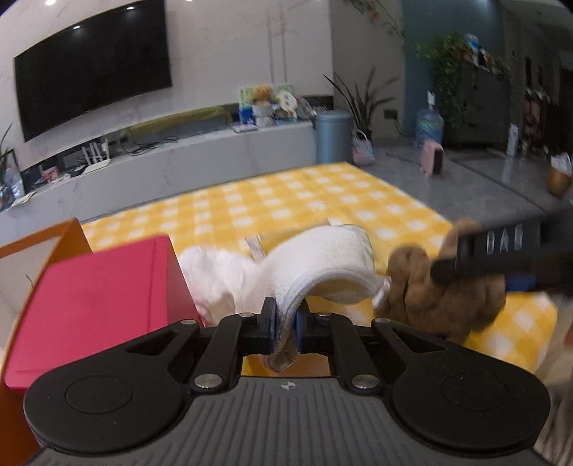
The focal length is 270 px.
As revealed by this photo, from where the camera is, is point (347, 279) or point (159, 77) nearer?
point (347, 279)

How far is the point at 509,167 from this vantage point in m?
1.846

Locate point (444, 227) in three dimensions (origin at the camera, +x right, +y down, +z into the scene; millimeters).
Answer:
(237, -18, 358)

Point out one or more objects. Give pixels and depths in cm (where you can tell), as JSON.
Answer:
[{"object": "orange container", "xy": [73, 238], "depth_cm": 20.1}, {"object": "white crumpled cloth", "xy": [215, 280], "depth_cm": 24.3}, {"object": "white fleece slipper", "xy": [330, 265]}, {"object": "yellow checked cloth", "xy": [287, 201], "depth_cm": 45.8}]

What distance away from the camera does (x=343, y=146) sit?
1.549 meters

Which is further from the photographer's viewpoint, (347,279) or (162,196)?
(162,196)

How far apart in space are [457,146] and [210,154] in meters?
2.280

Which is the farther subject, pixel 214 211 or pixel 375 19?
pixel 375 19

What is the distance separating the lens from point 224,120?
165.4 centimetres

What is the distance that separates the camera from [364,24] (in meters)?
1.539

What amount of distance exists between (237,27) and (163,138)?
2.950ft

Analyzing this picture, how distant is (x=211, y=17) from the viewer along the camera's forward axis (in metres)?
1.221

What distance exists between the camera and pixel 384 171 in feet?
5.428

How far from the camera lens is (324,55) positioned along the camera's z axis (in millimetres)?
1610

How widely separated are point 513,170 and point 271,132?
2232 mm

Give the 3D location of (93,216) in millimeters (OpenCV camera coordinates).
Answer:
(-1255, -143, 1385)

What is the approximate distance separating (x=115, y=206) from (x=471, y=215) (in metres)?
2.050

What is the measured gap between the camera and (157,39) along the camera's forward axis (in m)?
1.117
